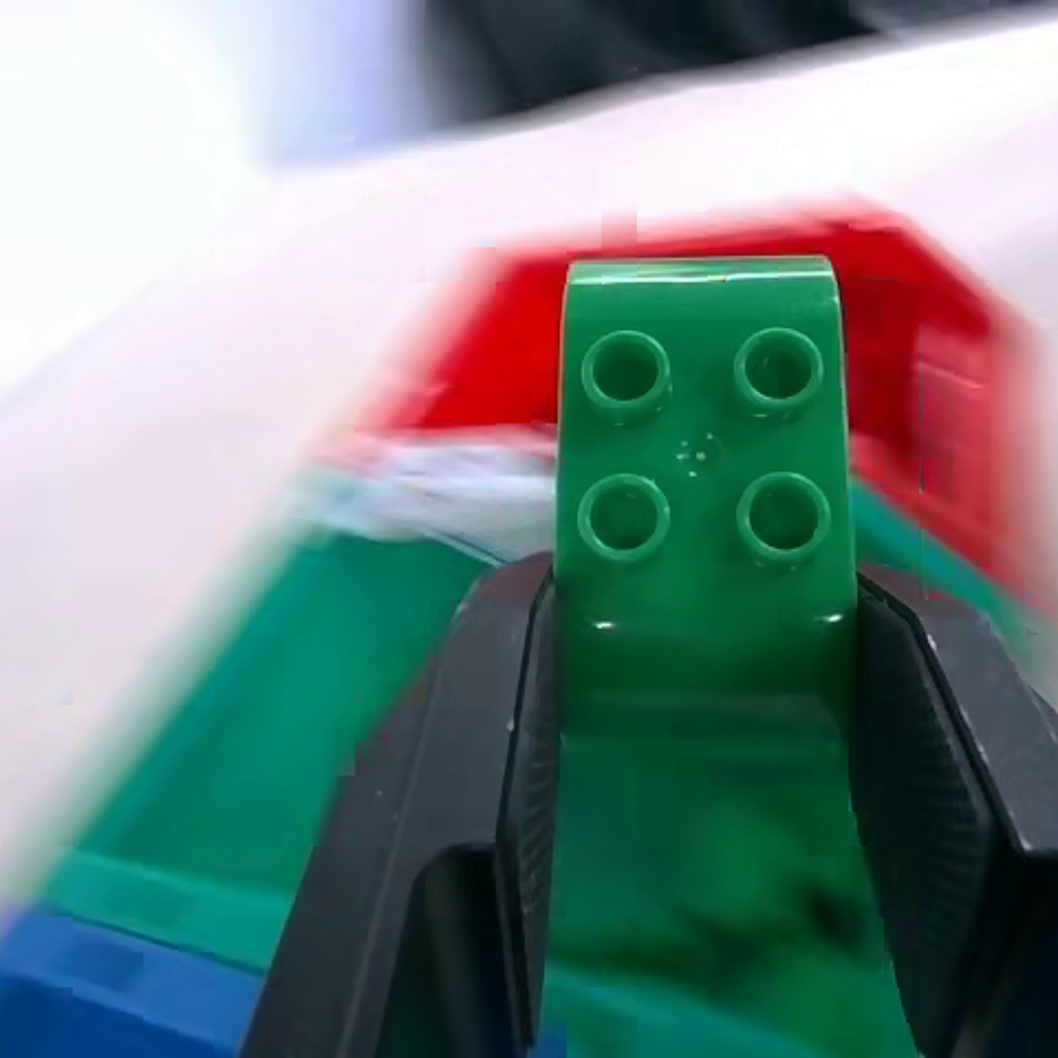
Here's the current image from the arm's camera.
Q: Would sliding the green block located at <704, 556> a little leftward in the image bring it nearer to the blue block located at <67, 990>?
A: Yes.
Q: If objects are stored in an array ordered by image column, with index 0 at the left, which gets the last index: the green block located at <704, 556> or the blue block located at <67, 990>?
A: The green block.
